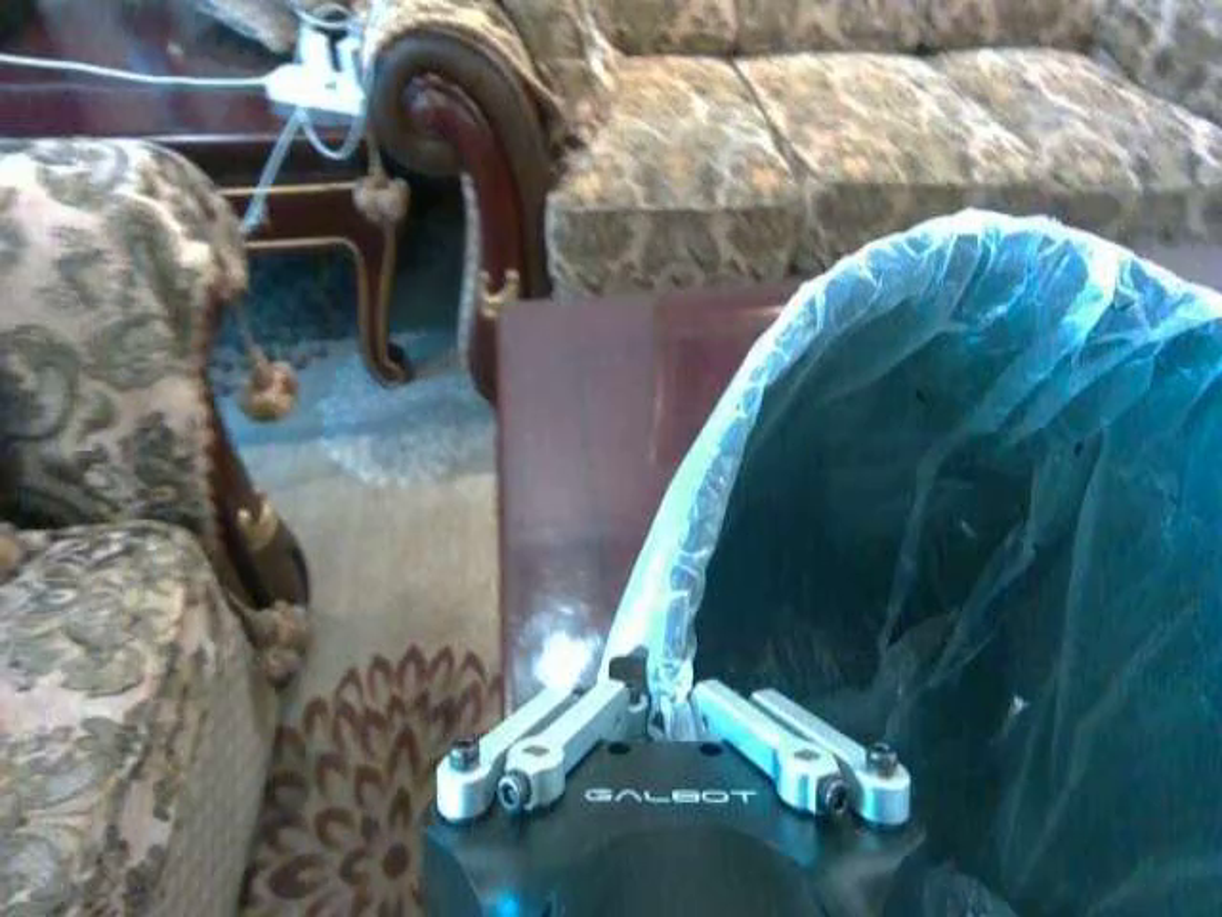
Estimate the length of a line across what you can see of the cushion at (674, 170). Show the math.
Real span ≈ 46.4 cm
Edge pixels: (561, 180), (784, 161)
Span in the image = sqrt((784 - 561)^2 + (180 - 161)^2) = 224 px
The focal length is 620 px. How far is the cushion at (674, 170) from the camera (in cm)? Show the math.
Depth = focal length * real span / span in the image = 620 * 46.4 / 224 = 128.4 cm
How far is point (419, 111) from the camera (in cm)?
110.6
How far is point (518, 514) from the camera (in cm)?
65.8
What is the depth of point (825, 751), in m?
0.125
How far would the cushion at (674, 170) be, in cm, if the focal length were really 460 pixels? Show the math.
Depth = focal length * real span / span in the image = 460 * 46.4 / 224 = 95.3 cm
